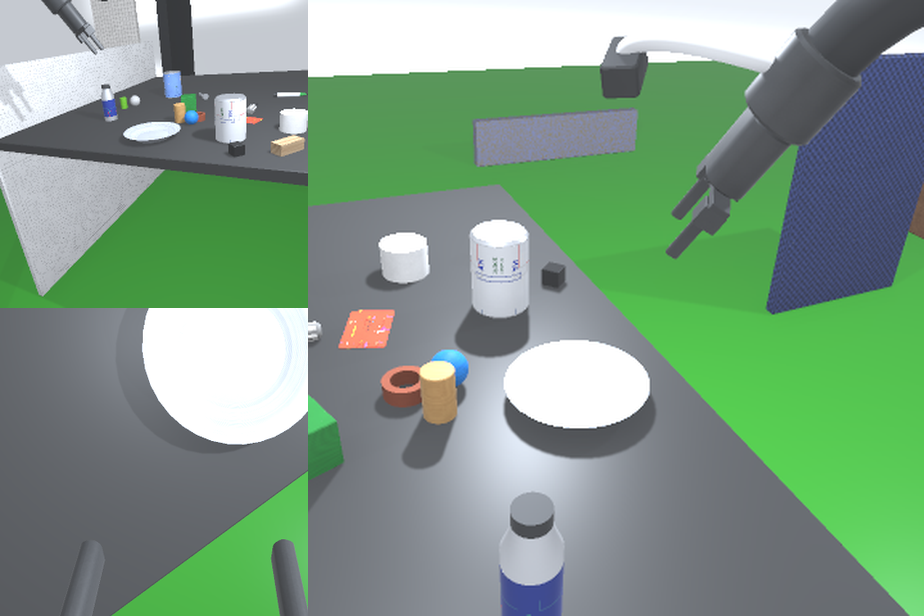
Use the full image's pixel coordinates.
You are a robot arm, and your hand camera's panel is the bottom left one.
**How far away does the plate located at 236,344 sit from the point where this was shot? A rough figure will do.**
About 35 cm.

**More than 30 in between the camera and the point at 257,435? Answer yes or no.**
No.

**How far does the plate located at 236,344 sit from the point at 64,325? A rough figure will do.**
About 14 cm.

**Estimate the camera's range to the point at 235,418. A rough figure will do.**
About 36 cm.

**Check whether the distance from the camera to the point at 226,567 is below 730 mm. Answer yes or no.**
No.

